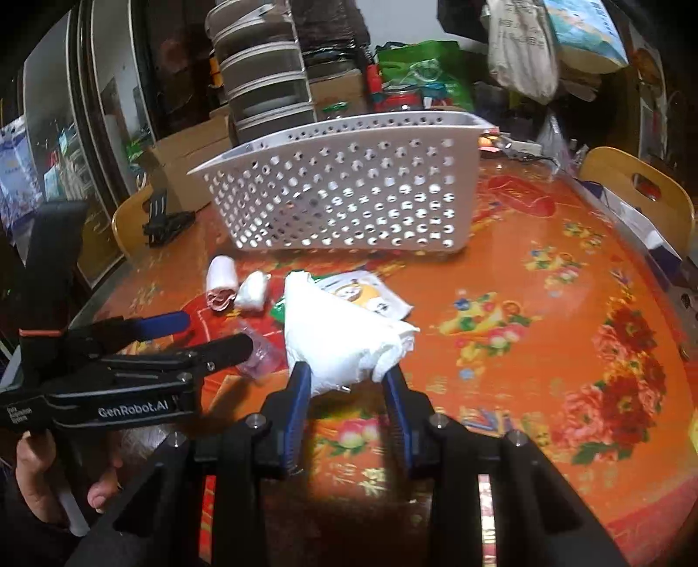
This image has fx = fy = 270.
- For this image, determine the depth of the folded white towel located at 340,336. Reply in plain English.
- The camera is separated from the folded white towel located at 340,336 by 4.7 inches.
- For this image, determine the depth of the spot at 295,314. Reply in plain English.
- The camera is separated from the spot at 295,314 by 5.6 inches.
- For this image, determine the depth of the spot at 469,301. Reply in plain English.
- The camera is separated from the spot at 469,301 by 7.7 inches.
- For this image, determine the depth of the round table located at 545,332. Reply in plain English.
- The camera is separated from the round table located at 545,332 by 6.2 inches.
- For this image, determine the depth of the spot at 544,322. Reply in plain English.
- The camera is separated from the spot at 544,322 by 6.4 inches.
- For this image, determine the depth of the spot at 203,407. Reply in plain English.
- The camera is separated from the spot at 203,407 by 6.5 inches.
